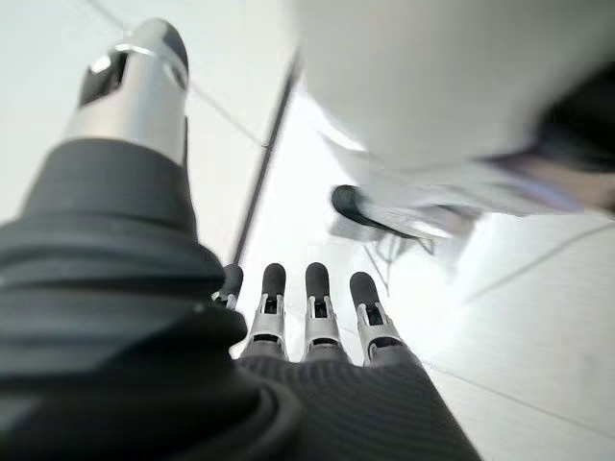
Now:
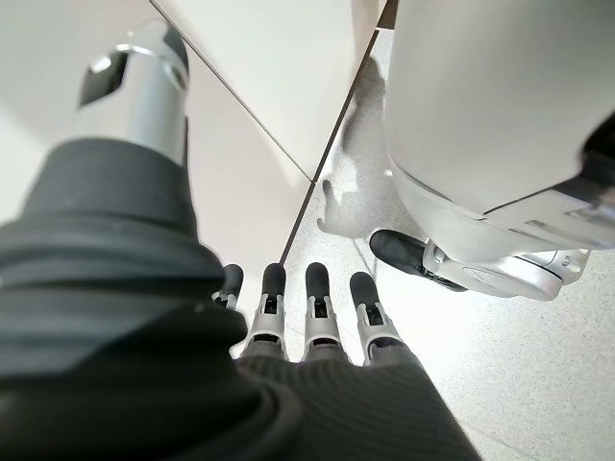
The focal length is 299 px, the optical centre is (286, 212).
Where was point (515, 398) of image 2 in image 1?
[461, 332]
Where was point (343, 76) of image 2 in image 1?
[278, 39]
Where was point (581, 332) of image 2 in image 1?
[518, 265]
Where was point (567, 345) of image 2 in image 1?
[505, 278]
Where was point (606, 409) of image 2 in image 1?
[548, 336]
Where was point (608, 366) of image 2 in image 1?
[546, 295]
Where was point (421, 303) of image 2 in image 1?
[371, 253]
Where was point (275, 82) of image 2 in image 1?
[189, 33]
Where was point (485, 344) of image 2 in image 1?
[431, 285]
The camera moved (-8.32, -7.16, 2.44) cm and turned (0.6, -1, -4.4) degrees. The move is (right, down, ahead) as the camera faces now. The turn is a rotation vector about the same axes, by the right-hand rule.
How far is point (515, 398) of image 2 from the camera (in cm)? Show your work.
In image 1: (461, 332)
Lens distortion: too large to triangulate
Depth by eye ~ 54.0 cm
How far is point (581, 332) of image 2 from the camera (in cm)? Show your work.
In image 1: (518, 265)
Lens distortion: too large to triangulate
Depth by eye ~ 53.0 cm
